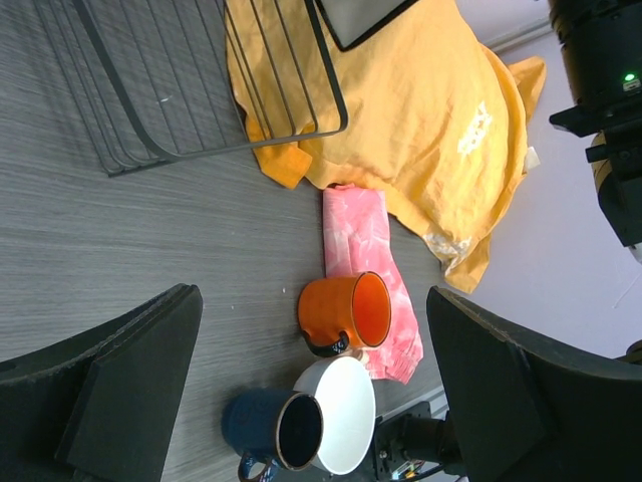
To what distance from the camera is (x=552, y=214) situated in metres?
0.810

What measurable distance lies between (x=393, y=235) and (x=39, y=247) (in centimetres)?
56.0

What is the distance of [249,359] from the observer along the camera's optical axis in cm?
41.2

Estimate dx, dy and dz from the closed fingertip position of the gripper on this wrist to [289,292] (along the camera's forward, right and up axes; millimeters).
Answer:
(328, -36, -42)

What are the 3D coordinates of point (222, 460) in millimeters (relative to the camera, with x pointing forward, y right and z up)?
(368, -94, -205)

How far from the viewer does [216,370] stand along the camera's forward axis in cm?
37.8

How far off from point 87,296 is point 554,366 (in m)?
0.316

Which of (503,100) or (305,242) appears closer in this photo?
(305,242)

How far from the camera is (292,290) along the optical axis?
19.01 inches

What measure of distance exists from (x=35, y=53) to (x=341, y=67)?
0.962 feet

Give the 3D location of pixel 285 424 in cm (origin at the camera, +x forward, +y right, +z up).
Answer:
(36.9, -3.5, -17.0)

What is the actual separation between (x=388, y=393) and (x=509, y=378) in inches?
22.91

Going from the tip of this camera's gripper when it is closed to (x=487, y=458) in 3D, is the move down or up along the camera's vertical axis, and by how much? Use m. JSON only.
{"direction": "down", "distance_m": 0.036}

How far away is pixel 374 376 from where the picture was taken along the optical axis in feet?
1.707

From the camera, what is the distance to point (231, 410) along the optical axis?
37.0cm

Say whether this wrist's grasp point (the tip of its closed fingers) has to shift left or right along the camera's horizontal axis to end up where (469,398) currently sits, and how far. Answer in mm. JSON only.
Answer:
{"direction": "right", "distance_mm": 44}

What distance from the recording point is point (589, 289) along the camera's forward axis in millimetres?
756

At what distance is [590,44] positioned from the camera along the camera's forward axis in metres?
0.227

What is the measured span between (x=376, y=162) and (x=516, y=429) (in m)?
0.496

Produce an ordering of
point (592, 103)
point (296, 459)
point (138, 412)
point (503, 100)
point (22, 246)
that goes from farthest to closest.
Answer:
point (503, 100)
point (296, 459)
point (22, 246)
point (592, 103)
point (138, 412)

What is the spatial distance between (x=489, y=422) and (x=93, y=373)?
9.1 centimetres

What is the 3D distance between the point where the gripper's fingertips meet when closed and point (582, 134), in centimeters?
22.2

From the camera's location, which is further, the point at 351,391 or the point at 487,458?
the point at 351,391

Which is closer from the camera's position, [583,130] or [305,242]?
[583,130]

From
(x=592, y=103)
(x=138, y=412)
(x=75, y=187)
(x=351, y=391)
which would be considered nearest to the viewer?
(x=138, y=412)

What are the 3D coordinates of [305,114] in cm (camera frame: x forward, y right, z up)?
(44.8, -1.9, 14.6)

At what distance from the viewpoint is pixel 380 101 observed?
0.501 m
